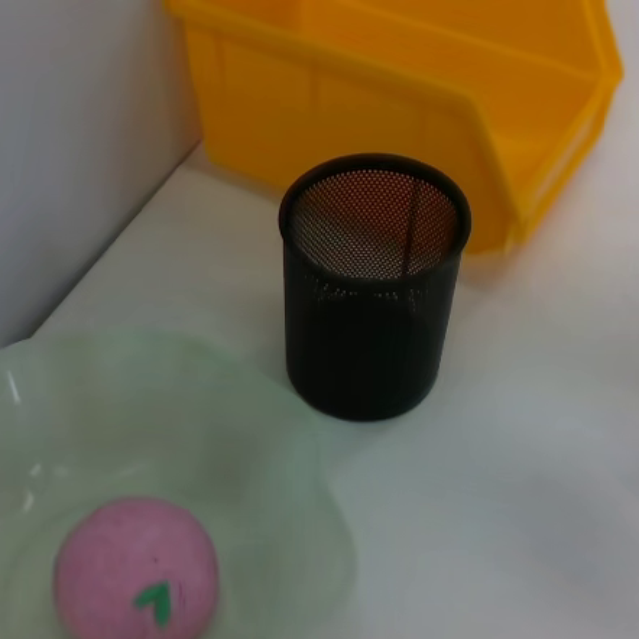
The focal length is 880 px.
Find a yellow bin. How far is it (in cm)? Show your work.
Location: (489, 90)
Endpoints: (203, 125), (603, 125)
Apparent size = 603 - 203 = 400 px
Real size ≈ 23.3 cm
Depth = focal length × real size / apparent size = 880 × 23.3 / 400 = 51.3 cm
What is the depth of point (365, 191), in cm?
42.3
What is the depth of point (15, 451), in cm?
42.0
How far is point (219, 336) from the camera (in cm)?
48.5
